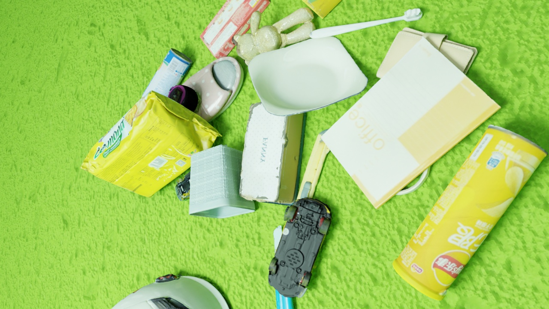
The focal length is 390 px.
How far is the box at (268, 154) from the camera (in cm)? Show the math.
Edge pixels: (261, 103), (248, 200)
Real size: about 16.4 cm
Apparent size = sqrt((261 - 248)^2 + (200 - 103)^2) = 98 px
Depth = focal length * real size / apparent size = 390 * 16.4 / 98 = 65.3 cm
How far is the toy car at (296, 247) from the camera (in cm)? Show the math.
Edge pixels: (315, 199), (283, 295)
Real size: about 15.8 cm
Apparent size = sqrt((315 - 283)^2 + (295 - 199)^2) = 101 px
Depth = focal length * real size / apparent size = 390 * 15.8 / 101 = 61.0 cm
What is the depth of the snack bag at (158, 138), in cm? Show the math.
Edge pixels: (114, 184), (189, 110)
Real size: about 20.0 cm
Apparent size = sqrt((189 - 114)^2 + (184 - 110)^2) = 105 px
Depth = focal length * real size / apparent size = 390 * 20.0 / 105 = 74.3 cm
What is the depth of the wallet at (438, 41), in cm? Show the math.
Edge pixels: (386, 54), (477, 49)
Real size: about 13.0 cm
Apparent size = sqrt((477 - 386)^2 + (54 - 49)^2) = 91 px
Depth = focal length * real size / apparent size = 390 * 13.0 / 91 = 55.7 cm
